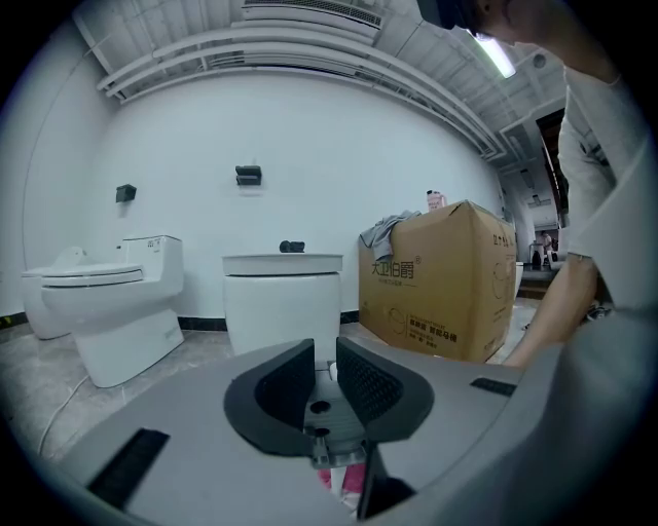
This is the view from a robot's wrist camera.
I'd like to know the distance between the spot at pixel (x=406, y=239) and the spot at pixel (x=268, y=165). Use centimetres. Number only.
102.2
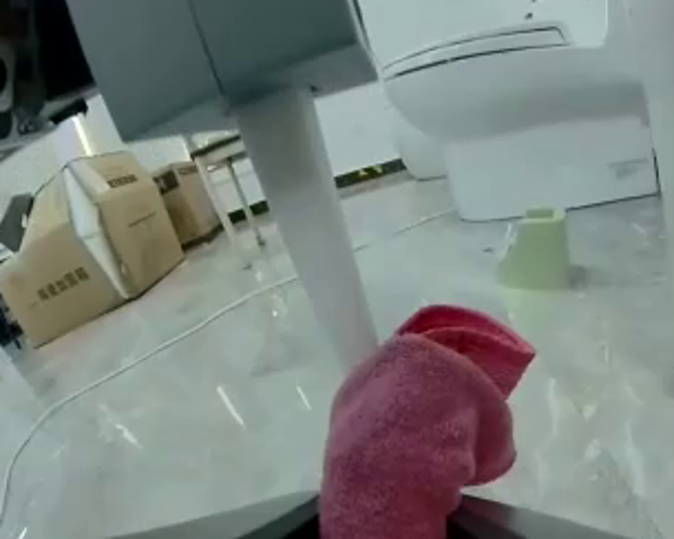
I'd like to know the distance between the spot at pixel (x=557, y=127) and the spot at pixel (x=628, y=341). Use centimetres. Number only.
62.8
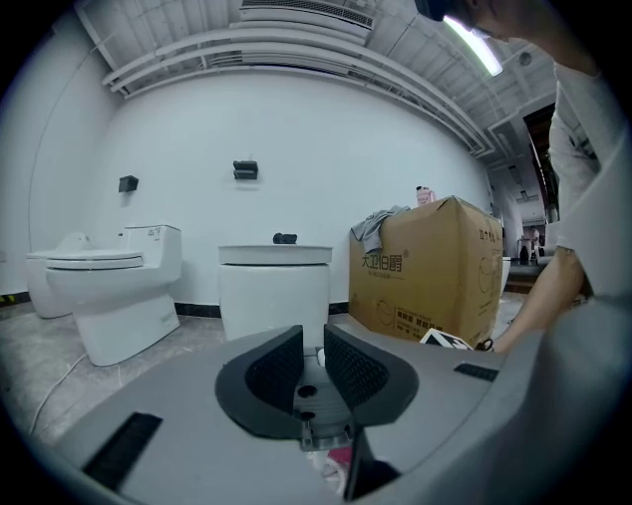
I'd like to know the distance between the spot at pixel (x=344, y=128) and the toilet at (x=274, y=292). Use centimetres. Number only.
153.8
